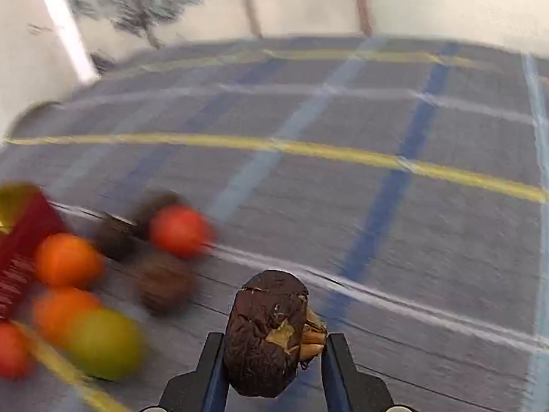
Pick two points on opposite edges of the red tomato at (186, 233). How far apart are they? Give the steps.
True size: about 3.7 cm
Endpoints: (153, 218), (210, 244)
Size in pixels = sqrt((210 - 153)^2 + (244 - 218)^2) = 63 px
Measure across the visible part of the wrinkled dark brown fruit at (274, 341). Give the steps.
True size: about 2.6 cm
Endpoints: (234, 302), (298, 365)
Size in pixels = sqrt((298 - 234)^2 + (365 - 302)^2) = 90 px
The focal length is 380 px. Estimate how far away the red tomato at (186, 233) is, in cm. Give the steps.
Depth = focal length * true size / size in pixels = 380 * 3.7 / 63 = 22.3 cm
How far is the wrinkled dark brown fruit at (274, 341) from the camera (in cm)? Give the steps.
Depth = focal length * true size / size in pixels = 380 * 2.6 / 90 = 11.0 cm
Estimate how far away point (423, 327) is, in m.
0.160
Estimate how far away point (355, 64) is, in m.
0.390
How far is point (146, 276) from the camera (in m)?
0.191
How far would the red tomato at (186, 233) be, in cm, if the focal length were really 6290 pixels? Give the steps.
Depth = focal length * true size / size in pixels = 6290 * 3.7 / 63 = 369.4 cm
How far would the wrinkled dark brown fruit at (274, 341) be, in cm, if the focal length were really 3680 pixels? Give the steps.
Depth = focal length * true size / size in pixels = 3680 * 2.6 / 90 = 106.3 cm
